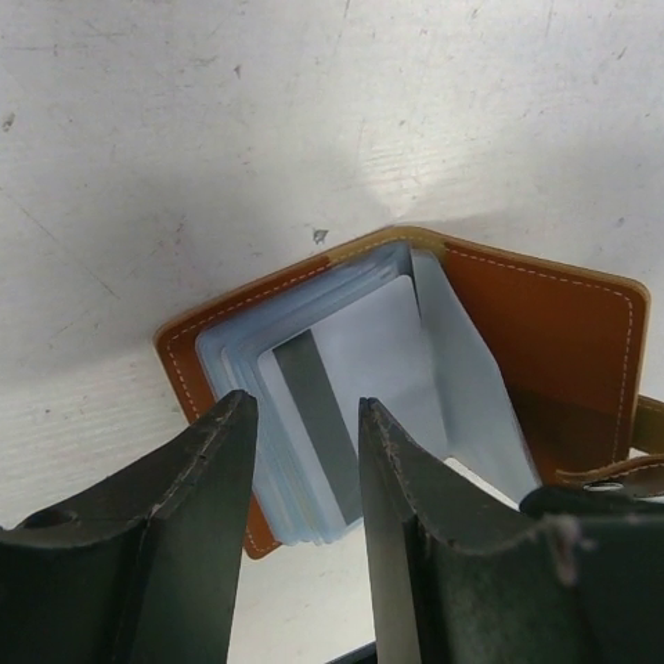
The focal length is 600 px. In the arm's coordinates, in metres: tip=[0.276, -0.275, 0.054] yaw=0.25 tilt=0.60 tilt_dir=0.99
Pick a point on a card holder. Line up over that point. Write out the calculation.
Card holder: pixel (558, 314)
Where the gripper would land: (263, 356)
Error right in the picture ≈ 0.071 m
Error up in the picture ≈ 0.016 m
Picture right, in the arm's axes = (cos(yaw), sin(yaw)) = (cos(0.25), sin(0.25)) = (0.969, 0.247)
Picture up, in the arm's axes = (-sin(yaw), cos(yaw)) = (-0.247, 0.969)
Move = error right × picture right + error up × picture up = 0.071 × (0.969, 0.247) + 0.016 × (-0.247, 0.969) = (0.065, 0.033) m
New position = tip + move = (0.276, -0.275) + (0.065, 0.033) = (0.341, -0.242) m
Length of the move = √(0.065² + 0.033²) = 0.073 m
Lined up already (within 0.02 m)? 0.073 ≥ 0.02, so no
